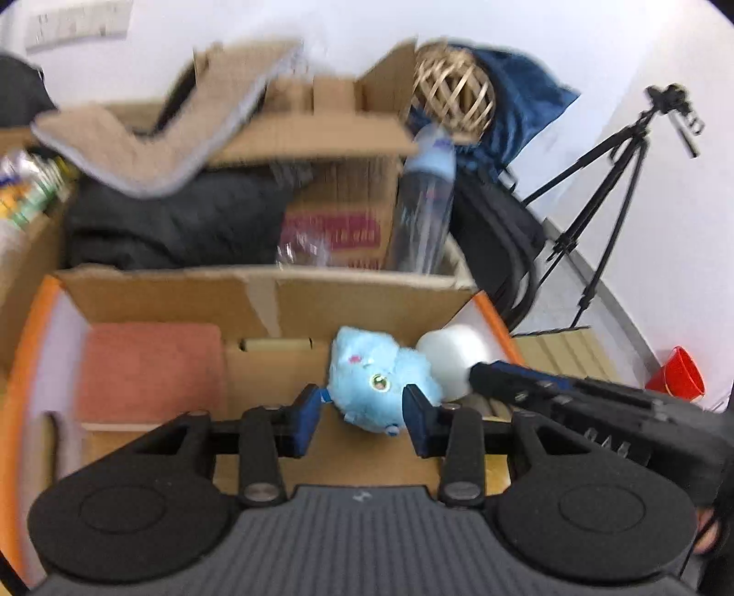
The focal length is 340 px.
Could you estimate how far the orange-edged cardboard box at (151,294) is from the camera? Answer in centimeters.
Approximately 18.9 cm
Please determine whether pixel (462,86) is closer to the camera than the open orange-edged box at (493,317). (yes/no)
No
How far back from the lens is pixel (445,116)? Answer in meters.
Approximately 0.567 m
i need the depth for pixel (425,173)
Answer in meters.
Approximately 0.402 m
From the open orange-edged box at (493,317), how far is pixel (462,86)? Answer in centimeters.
Approximately 49.2 cm
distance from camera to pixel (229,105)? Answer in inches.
Approximately 11.1 in
